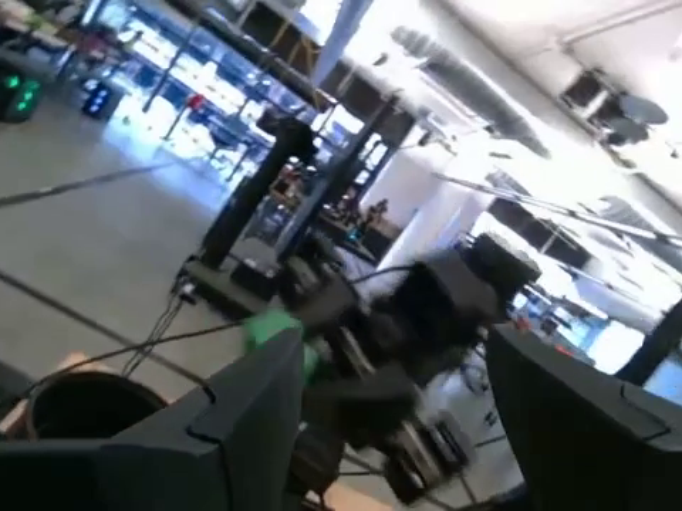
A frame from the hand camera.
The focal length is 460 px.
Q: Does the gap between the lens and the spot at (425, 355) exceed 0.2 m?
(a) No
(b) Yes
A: b
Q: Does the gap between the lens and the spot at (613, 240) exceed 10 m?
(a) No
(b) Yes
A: a
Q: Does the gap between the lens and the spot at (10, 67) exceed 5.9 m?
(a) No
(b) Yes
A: a
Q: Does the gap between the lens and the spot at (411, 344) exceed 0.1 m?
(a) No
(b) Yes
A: b
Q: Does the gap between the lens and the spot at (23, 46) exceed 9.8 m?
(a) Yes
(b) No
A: b
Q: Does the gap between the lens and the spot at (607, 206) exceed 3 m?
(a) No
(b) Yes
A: b
